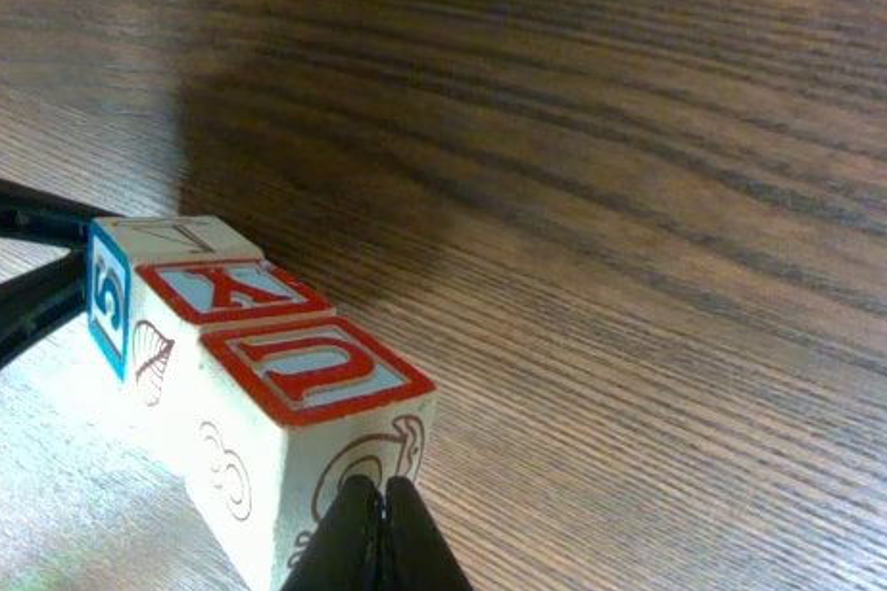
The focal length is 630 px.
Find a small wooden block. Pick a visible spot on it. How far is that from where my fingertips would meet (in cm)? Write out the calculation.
Where the fingertips would meet: pixel (371, 506), depth ≈ 9.5 cm
Small wooden block: pixel (308, 413), depth ≈ 9.1 cm
Ahead = object depth − fingertip depth = 9.1 − 9.5 = -0.4 cm
Right of the fingertips ≈ -0.9 cm
Down from the fingertips ≈ -1.5 cm
Total distance = √(ahead² + right² + down²) = √((-0.4)² + (-0.9)² + (-1.5)²) = 1.8 cm
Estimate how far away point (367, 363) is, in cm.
10.5
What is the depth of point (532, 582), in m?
0.14
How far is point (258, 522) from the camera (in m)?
0.09
